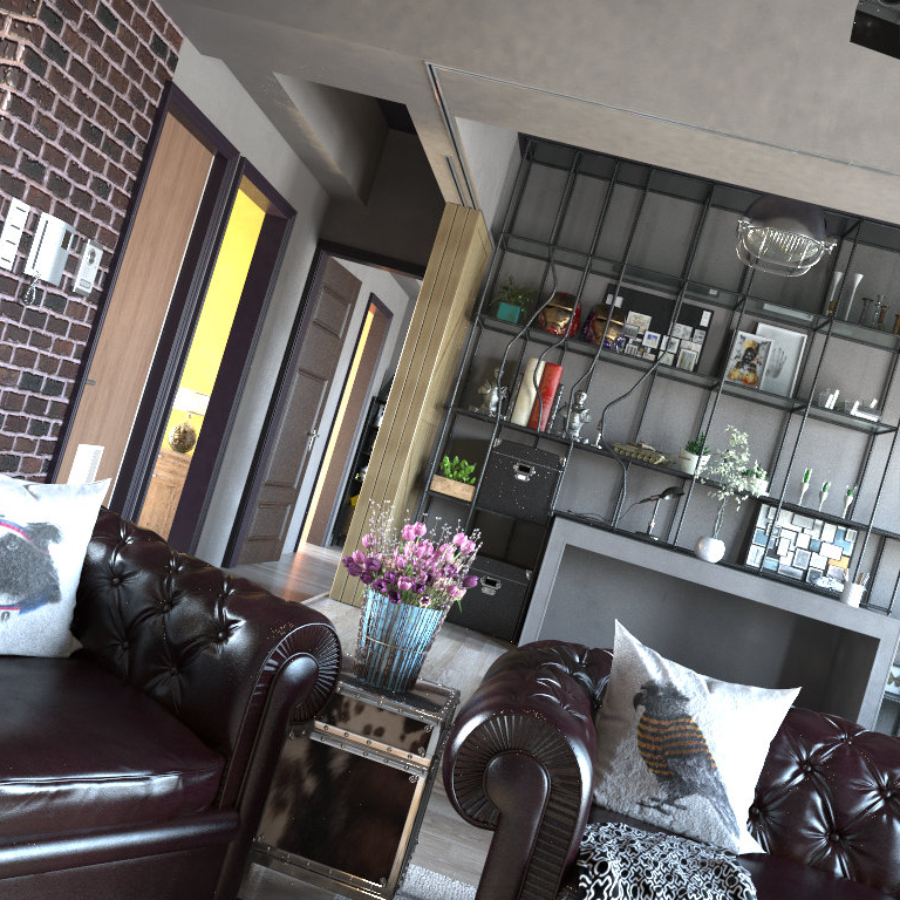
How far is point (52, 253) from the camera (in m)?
4.184
